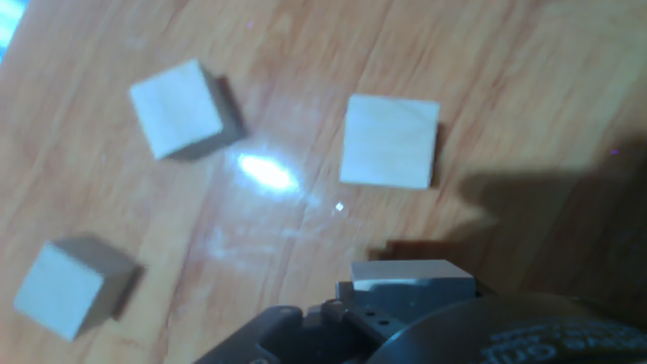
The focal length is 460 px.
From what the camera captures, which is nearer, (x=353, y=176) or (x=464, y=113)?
(x=353, y=176)

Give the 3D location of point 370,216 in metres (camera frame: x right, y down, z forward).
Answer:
(0.031, 0.025, 0.352)

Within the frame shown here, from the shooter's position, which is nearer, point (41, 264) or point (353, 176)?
point (353, 176)

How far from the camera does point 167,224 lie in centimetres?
35.9

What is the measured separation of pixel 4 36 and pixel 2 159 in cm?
9.7

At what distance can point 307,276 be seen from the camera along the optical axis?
0.355 m

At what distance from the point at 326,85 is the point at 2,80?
10.12 inches

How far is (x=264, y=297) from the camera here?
35.6 centimetres

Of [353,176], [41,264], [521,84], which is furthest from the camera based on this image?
[521,84]

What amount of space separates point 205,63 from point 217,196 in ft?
0.341

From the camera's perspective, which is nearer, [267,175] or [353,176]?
[353,176]

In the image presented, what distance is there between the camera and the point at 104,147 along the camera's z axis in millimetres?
360

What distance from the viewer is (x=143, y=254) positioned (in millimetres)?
360

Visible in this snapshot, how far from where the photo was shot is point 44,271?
31.1 cm

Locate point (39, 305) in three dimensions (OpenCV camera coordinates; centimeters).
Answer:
(-19.8, 8.3, 31.3)

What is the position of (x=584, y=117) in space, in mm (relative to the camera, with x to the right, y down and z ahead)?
(190, -49, 342)

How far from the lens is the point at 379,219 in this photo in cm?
35.2

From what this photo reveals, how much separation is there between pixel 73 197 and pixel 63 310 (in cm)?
9.3

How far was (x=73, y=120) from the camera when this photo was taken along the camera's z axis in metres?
0.360

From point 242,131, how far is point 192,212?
0.074 meters

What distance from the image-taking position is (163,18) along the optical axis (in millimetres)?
356

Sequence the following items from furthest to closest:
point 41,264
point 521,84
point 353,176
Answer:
point 521,84 > point 41,264 > point 353,176

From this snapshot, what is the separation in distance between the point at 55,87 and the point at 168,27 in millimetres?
101
